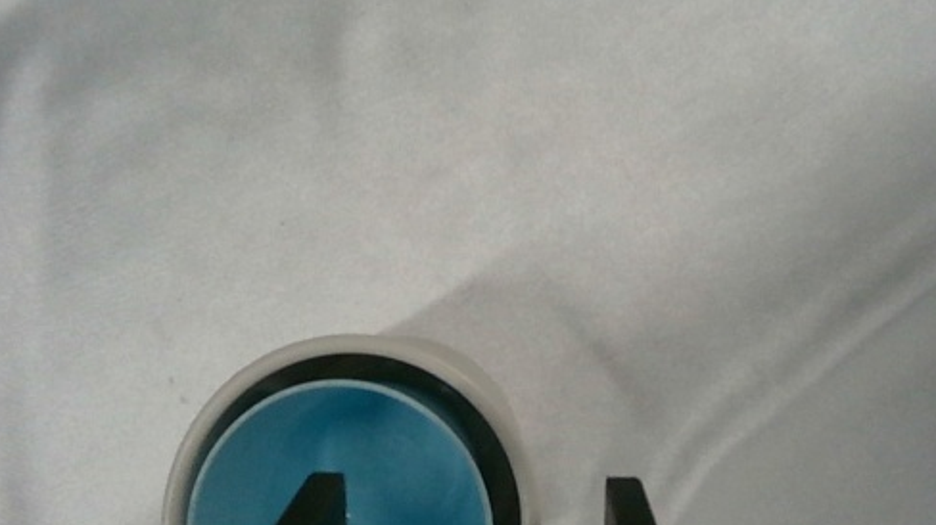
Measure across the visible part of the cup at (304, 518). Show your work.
Actual size ≈ 9.2 cm
Edge pixels: (165, 518), (538, 518)
Size in pixels = 538 - 165 = 373 px
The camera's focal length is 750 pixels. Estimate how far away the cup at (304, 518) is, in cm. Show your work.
Depth = focal length * actual size / size in pixels = 750 * 9.2 / 373 = 18.5 cm
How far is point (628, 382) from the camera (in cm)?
27.0
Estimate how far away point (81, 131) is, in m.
0.28
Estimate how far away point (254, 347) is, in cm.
27.1
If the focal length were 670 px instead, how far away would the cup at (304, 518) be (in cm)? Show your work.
Depth = focal length * actual size / size in pixels = 670 * 9.2 / 373 = 16.5 cm
